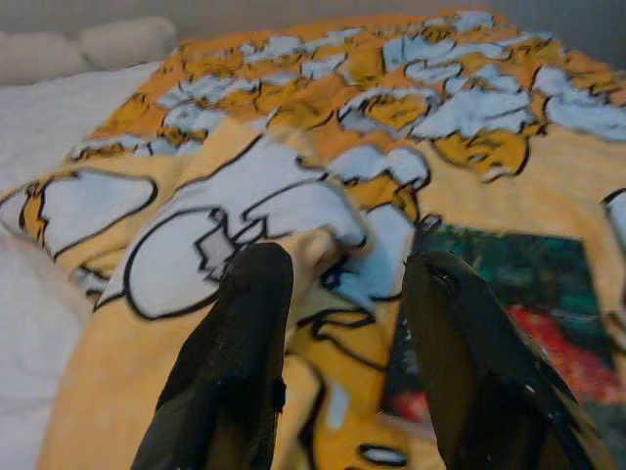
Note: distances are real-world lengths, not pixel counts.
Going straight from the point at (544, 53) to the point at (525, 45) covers 60 millimetres.
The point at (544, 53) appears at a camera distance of 706 millimetres.
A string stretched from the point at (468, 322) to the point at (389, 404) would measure 189 millimetres.
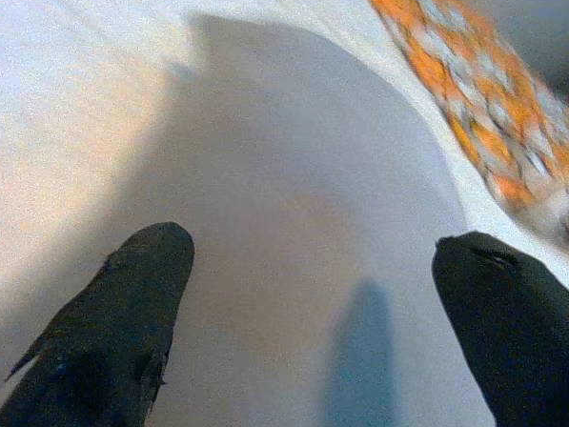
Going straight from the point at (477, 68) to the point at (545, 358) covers 911 millimetres.
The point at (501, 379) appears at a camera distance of 74 millimetres.
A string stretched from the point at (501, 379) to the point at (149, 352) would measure 67 millimetres.
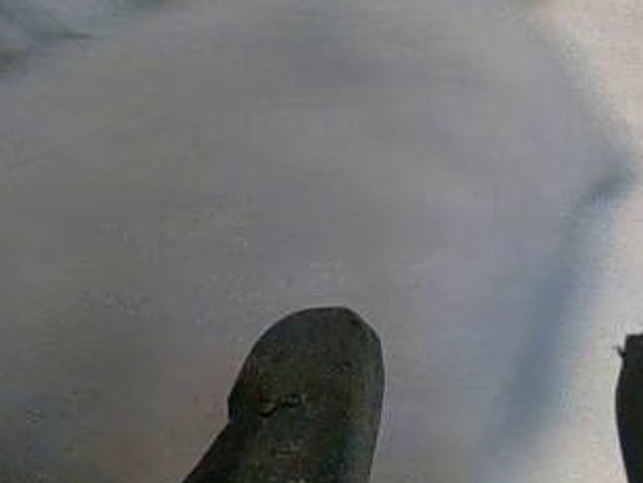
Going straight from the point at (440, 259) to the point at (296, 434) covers 227 millimetres.
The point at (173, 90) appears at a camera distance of 295 millimetres.
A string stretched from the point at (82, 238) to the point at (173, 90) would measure 61 millimetres.
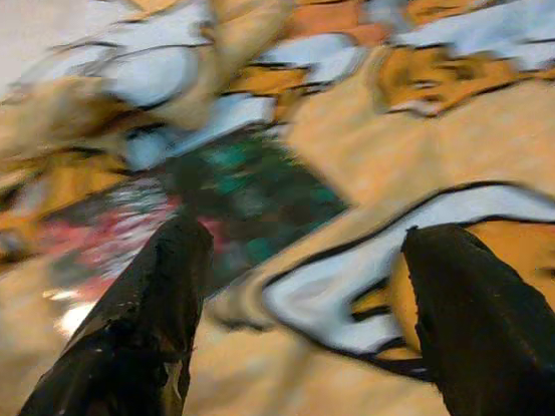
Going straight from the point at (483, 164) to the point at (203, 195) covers 194 millimetres.
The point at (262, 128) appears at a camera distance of 348 millimetres.
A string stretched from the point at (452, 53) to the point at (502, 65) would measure 46 millimetres.
